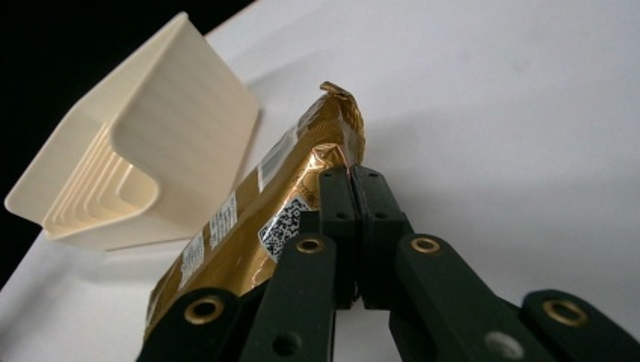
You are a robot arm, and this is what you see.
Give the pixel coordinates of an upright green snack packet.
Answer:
upright green snack packet not visible
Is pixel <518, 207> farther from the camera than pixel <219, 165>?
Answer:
no
